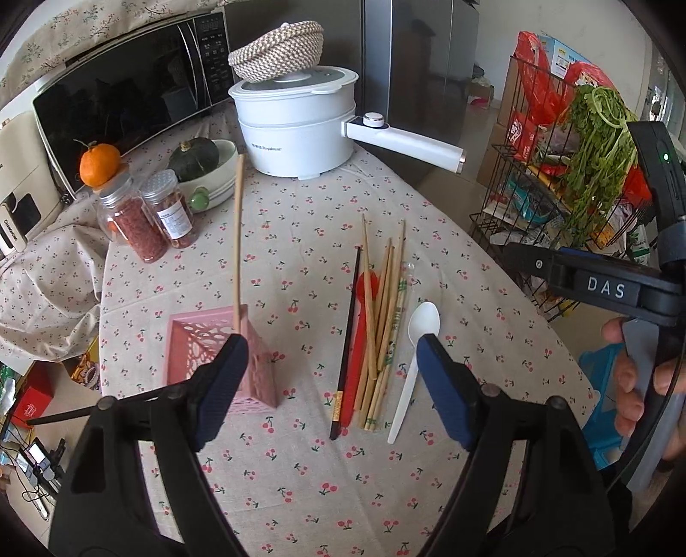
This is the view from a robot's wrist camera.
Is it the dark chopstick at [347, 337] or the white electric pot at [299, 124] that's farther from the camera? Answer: the white electric pot
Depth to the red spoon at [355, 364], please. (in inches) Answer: About 10.2 in.
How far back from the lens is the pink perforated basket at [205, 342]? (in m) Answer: The depth is 0.229 m.
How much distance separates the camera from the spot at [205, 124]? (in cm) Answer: Looks like 52.9 cm.
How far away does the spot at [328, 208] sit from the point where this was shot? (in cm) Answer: The spot at [328, 208] sits about 41.4 cm away.
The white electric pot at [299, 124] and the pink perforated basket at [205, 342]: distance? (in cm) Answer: It's about 33.5 cm.
